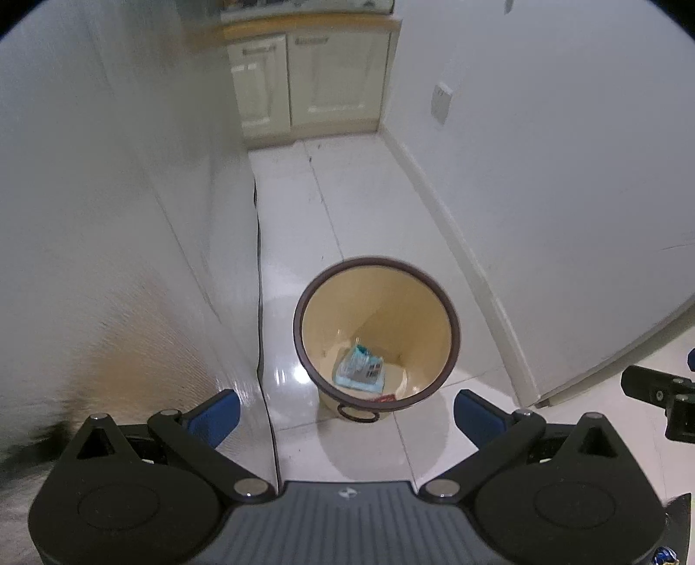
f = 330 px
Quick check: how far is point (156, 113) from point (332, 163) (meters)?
0.923 m

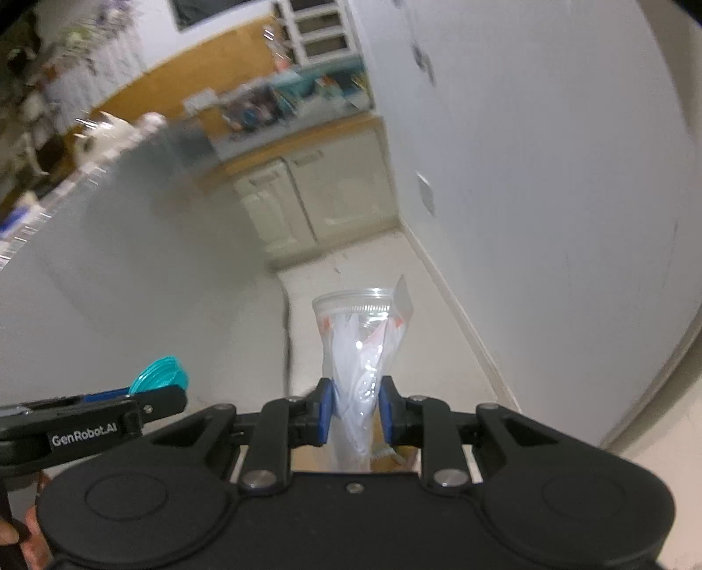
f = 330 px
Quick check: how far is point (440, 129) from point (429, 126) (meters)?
0.061 m

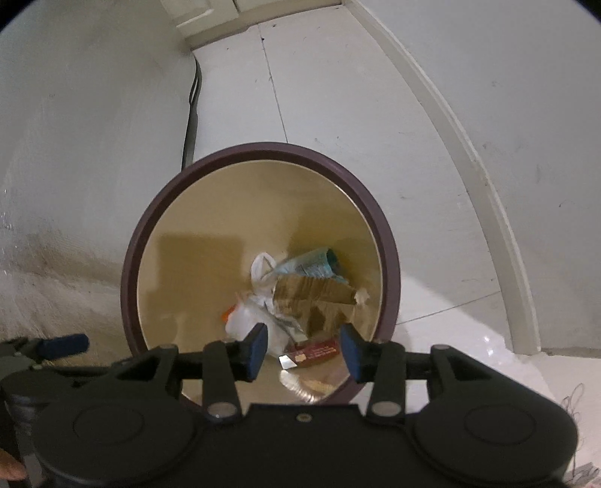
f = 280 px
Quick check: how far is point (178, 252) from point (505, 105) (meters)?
0.460 m

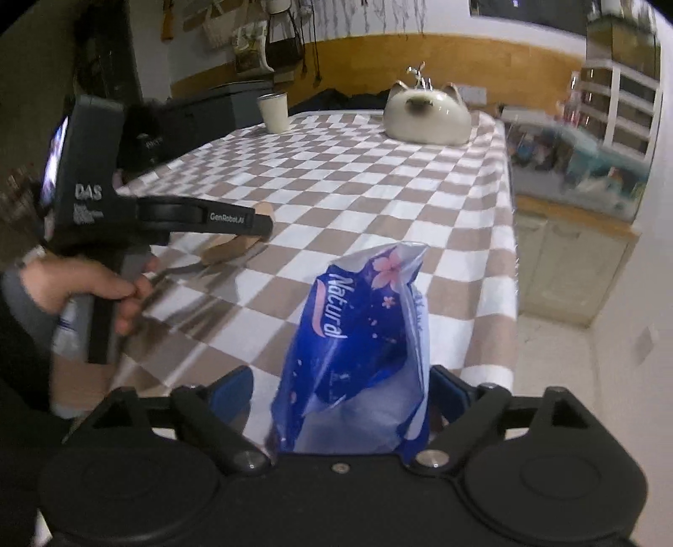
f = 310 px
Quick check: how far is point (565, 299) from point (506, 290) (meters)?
1.127 m

